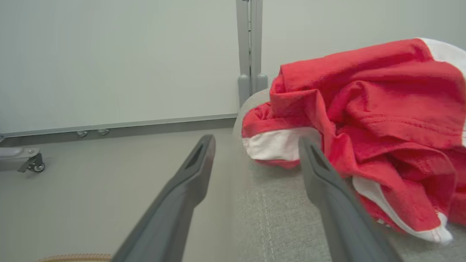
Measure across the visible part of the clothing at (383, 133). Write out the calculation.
Real size ≈ 14.1 cm
Opposite edges: (382, 219), (385, 43)
Apparent size = √((385 - 382)² + (219 - 43)²) = 176 px
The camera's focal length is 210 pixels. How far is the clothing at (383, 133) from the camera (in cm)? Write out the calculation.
Distance from the camera = focal length · real size / apparent size = 210 · 14.1 / 176 = 16.8 cm
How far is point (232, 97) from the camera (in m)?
0.785
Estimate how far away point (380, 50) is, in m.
0.172
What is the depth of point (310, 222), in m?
0.188
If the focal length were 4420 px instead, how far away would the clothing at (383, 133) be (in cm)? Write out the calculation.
Distance from the camera = focal length · real size / apparent size = 4420 · 14.1 / 176 = 354.1 cm
